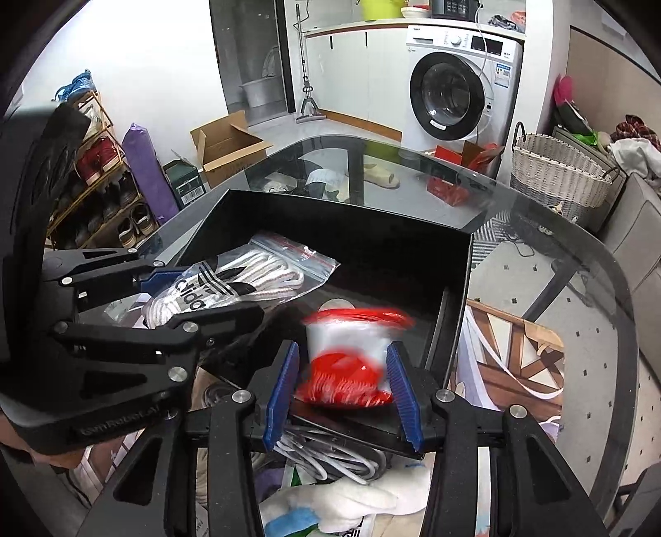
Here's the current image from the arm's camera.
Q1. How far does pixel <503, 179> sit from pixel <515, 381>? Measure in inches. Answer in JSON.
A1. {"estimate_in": 47.4}

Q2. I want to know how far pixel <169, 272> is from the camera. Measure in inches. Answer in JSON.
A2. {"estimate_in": 4.9}

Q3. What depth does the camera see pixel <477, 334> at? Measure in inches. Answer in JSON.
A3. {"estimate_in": 7.3}

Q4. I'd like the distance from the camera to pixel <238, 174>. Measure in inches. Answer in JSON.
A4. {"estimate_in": 15.4}

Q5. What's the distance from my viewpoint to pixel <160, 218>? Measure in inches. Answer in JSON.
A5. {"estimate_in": 39.2}

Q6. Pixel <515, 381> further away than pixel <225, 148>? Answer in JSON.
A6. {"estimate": false}

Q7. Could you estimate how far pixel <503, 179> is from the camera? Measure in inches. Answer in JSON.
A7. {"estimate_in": 38.4}

